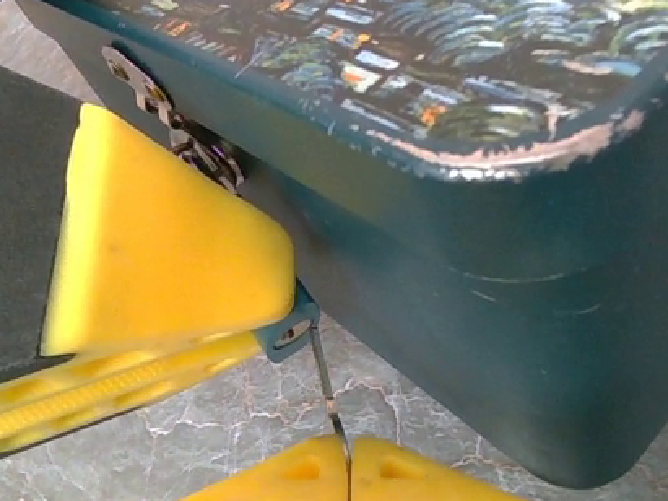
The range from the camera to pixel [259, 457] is 19.7 cm.
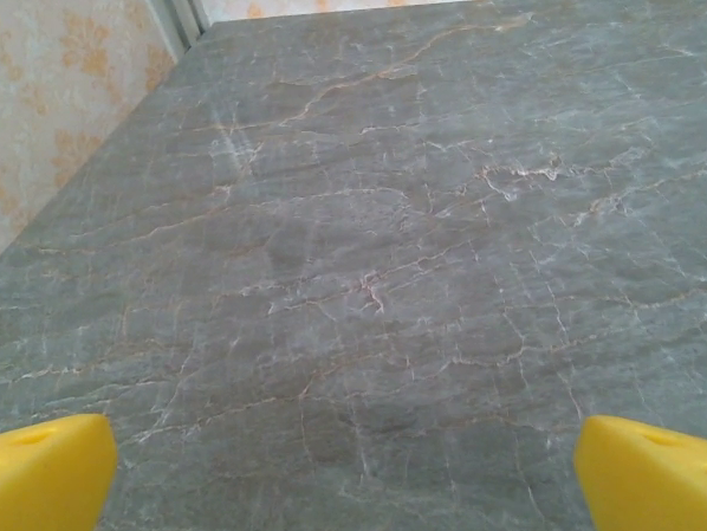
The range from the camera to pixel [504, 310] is 18.6 cm.
